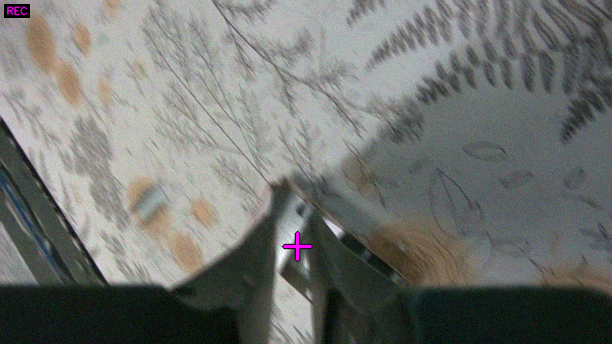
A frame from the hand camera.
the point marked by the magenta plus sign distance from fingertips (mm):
25
